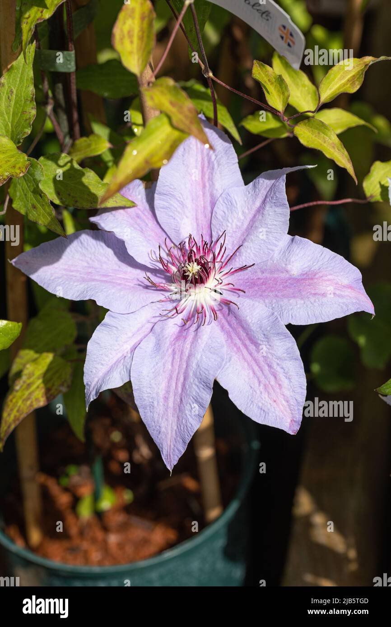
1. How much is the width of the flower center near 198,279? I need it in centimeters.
about 4.2 centimeters
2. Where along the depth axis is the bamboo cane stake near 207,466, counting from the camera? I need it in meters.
about 0.584 meters
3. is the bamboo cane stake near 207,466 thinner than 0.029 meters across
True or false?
true
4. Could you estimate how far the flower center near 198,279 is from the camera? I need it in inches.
about 15.9 inches
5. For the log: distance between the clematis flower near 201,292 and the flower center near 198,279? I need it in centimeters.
about 0.7 centimeters
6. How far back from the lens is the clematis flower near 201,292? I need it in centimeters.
about 40.8 centimeters
